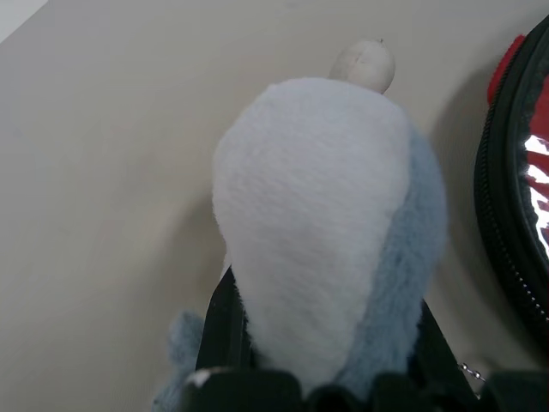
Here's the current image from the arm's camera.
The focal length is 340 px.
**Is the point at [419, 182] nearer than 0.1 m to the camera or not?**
Yes.

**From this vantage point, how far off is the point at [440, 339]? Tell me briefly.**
About 0.065 m from the camera.

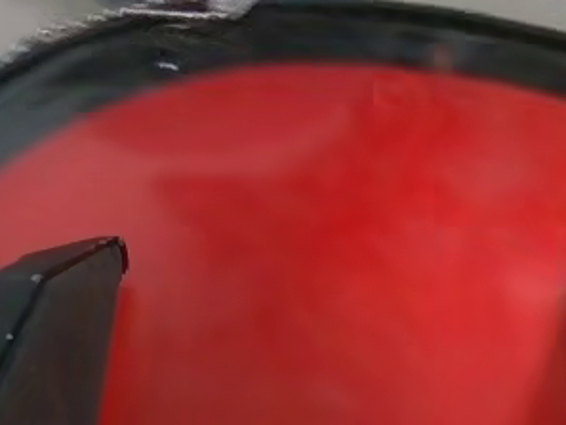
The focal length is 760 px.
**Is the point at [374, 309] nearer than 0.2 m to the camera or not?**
Yes.

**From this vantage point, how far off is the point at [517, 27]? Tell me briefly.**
About 0.157 m from the camera.

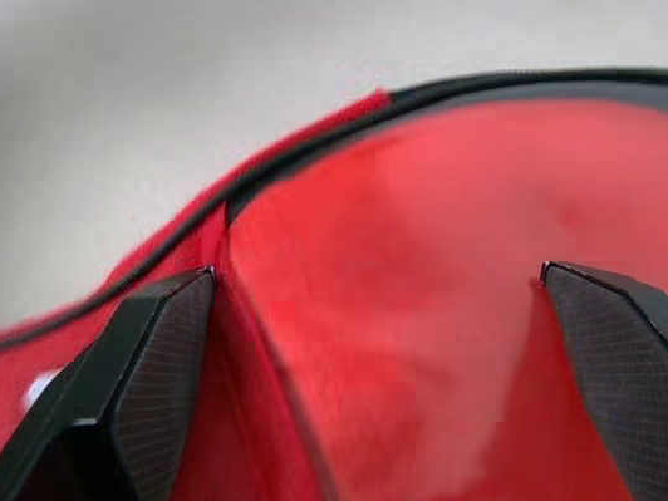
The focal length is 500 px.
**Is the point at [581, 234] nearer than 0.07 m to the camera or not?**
No.

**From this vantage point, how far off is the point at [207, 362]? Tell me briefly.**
About 0.095 m from the camera.

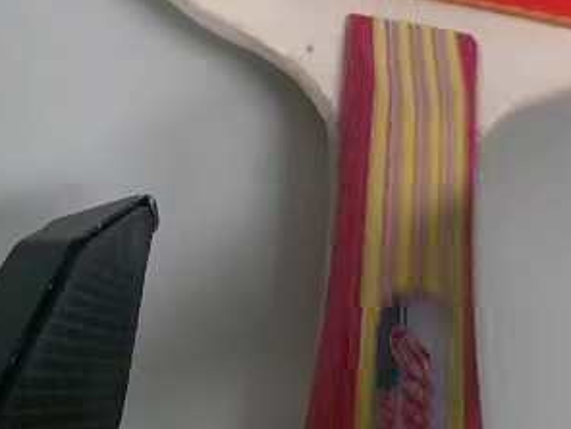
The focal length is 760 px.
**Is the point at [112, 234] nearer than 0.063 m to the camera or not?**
No.

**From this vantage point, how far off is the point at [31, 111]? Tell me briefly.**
About 0.133 m from the camera.

